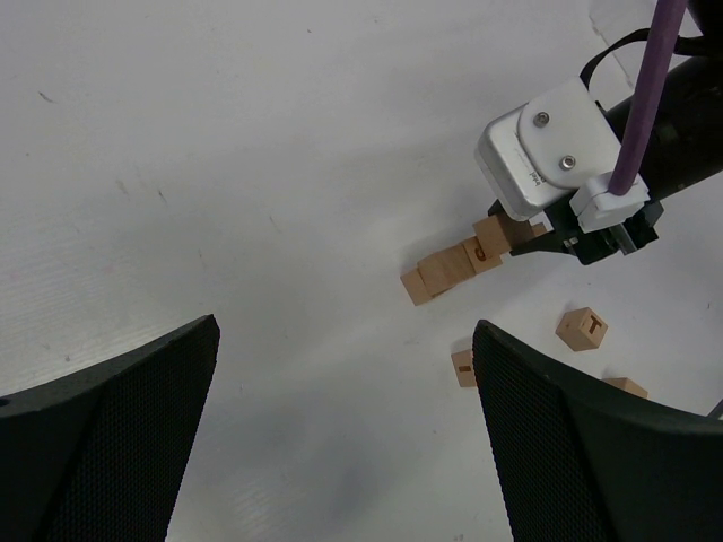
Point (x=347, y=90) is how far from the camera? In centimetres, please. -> 43.0 cm
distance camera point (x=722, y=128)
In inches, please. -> 7.8 in
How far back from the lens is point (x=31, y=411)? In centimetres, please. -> 7.0 cm
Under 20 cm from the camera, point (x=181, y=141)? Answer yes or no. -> no
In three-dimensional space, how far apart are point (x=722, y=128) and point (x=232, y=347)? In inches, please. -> 12.4 in
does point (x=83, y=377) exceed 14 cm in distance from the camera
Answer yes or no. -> no
